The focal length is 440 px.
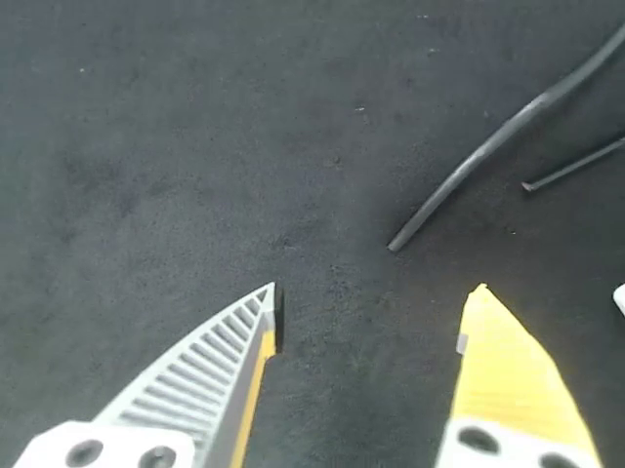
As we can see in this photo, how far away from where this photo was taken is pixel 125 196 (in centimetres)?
18.4

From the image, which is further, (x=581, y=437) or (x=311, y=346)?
(x=311, y=346)

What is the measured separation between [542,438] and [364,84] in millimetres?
128

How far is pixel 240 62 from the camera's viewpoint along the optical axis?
0.17m

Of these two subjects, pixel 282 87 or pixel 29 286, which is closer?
pixel 282 87

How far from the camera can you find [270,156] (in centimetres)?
17.4

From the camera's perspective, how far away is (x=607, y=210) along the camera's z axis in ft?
0.55

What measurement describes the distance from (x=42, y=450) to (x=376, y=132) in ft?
0.46

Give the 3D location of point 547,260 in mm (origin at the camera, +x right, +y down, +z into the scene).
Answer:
(95, 13, 173)

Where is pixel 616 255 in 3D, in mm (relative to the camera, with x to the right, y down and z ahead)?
(121, 11, 170)

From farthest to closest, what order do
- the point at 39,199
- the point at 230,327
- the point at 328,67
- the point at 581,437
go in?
the point at 39,199, the point at 328,67, the point at 230,327, the point at 581,437

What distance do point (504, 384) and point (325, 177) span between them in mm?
104

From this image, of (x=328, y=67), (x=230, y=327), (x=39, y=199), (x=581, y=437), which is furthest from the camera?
(x=39, y=199)

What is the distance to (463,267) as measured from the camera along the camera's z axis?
176mm

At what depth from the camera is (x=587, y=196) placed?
167 mm

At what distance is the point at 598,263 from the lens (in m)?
0.17

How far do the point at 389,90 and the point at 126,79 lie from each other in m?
0.10

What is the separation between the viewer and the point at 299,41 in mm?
165

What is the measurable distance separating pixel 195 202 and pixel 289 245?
0.04 meters

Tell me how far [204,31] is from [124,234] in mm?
88

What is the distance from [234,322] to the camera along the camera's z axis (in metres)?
0.11

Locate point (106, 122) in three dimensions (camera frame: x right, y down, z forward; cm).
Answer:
(-7.8, -4.2, 17.8)
